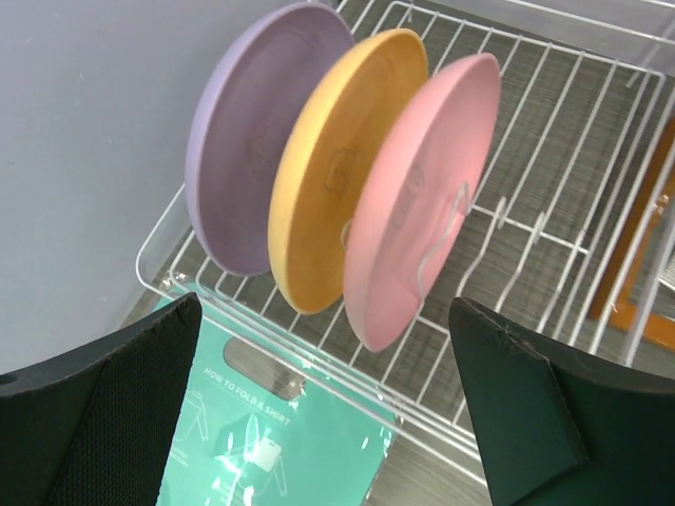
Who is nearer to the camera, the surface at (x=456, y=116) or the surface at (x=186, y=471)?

The surface at (x=456, y=116)

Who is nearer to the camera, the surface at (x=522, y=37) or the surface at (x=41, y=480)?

The surface at (x=41, y=480)

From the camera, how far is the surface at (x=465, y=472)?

31.9 centimeters

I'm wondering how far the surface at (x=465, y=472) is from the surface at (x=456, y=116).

26.5 centimeters

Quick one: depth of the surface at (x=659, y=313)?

32.1 centimeters

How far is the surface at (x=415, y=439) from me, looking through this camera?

33.0 centimeters

